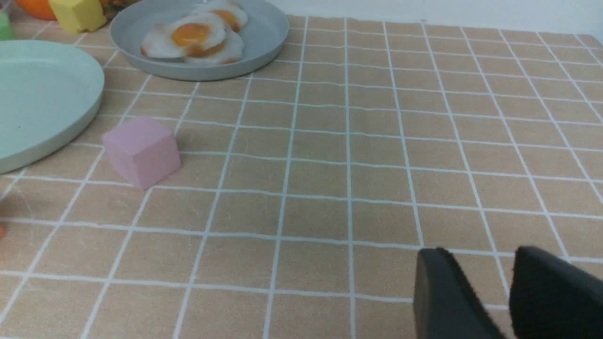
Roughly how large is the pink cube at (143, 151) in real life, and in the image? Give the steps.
True size ≈ 5.1 cm
Edges: (112, 167), (174, 136)
Size in the image = √((174 - 112)² + (167 - 136)²) = 69 px
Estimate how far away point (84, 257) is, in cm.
26.4
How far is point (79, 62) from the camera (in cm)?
40.1
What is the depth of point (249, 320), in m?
0.239
